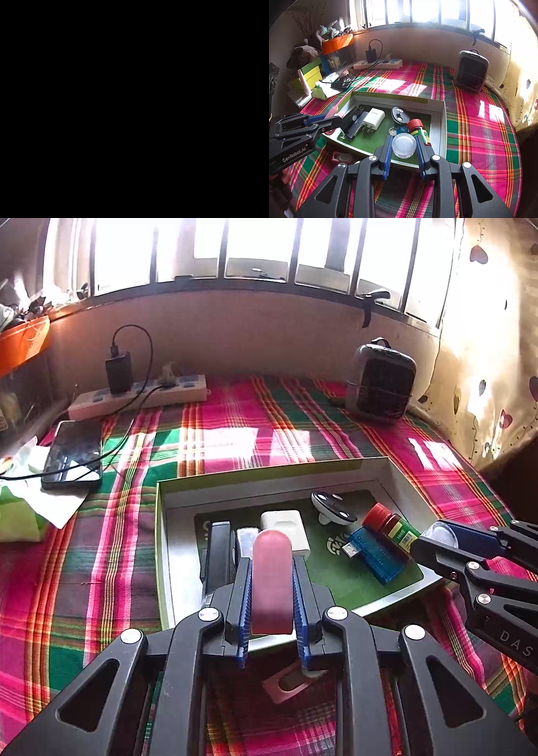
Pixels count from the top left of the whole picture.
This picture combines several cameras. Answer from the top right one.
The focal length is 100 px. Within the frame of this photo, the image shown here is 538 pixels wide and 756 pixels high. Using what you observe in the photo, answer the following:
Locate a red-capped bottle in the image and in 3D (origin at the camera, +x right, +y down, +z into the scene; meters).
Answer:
[418,129], at (0.027, 0.028, 0.169)

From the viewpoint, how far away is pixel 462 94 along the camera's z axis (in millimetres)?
294

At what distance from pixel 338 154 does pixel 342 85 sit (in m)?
0.27

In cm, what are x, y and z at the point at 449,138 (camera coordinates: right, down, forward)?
(9.4, 5.3, 18.9)

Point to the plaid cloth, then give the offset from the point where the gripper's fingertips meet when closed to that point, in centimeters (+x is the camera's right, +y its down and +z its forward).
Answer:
[479,134], offset (17.7, 1.5, 5.9)

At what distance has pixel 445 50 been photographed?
1.336 feet

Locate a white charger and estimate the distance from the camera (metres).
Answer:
(374, 119), 0.203 metres

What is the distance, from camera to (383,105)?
262mm

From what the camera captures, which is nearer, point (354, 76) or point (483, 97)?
point (483, 97)

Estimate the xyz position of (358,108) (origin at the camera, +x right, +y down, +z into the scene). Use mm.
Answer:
(-101, -10, 223)

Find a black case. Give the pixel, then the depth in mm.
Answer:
[353,119], 211 mm

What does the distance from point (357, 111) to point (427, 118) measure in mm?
160

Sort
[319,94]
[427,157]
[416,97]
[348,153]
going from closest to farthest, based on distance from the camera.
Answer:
1. [427,157]
2. [348,153]
3. [416,97]
4. [319,94]

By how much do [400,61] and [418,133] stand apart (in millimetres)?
391

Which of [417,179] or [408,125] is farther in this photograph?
[408,125]

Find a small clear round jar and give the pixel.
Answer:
[404,145]

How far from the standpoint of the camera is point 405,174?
0.14m

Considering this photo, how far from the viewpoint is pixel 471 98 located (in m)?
0.28

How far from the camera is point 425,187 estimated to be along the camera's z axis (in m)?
0.13

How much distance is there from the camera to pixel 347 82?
1.106ft

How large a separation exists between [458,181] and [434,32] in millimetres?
542

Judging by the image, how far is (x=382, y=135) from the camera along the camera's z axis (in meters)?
0.20

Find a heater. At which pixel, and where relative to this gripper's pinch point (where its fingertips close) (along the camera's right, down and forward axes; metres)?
[471,70], offset (0.221, -0.173, 0.134)
